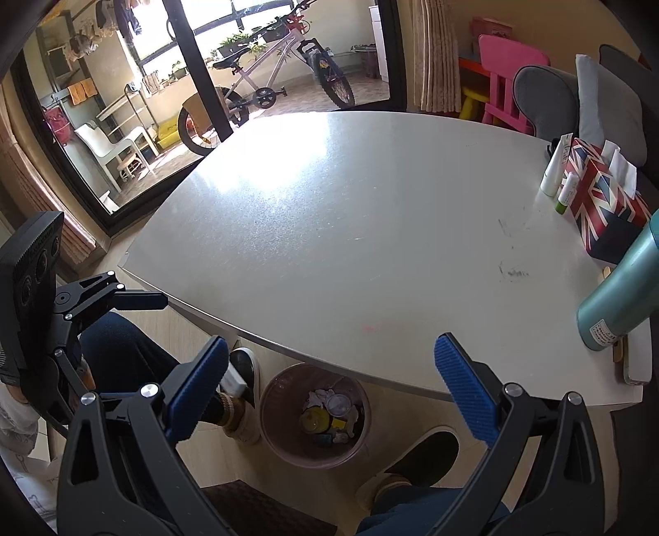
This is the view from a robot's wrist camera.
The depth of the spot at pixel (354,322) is 23.6 cm.
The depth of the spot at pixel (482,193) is 30.1 cm.
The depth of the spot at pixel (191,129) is 140.7 cm.
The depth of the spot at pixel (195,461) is 52.5 cm.
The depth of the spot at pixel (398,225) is 29.4 cm.
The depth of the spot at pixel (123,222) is 132.0 cm.
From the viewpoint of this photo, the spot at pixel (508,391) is 6.3 cm away.
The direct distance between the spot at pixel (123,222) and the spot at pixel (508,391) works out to 199.4 cm.
